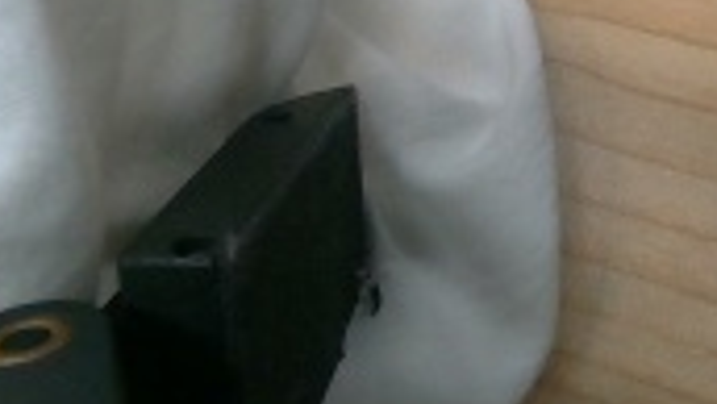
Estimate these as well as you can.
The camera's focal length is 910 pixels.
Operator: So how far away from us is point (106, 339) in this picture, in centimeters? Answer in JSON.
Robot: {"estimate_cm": 6.8}
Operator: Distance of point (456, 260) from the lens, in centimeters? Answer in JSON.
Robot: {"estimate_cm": 9.7}
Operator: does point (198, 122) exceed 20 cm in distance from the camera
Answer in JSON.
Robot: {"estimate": false}
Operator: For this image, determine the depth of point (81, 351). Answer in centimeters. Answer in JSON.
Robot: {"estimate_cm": 6.7}
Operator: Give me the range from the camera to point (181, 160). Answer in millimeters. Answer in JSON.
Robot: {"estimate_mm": 95}
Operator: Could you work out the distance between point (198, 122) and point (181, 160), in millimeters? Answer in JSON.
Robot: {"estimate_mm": 4}
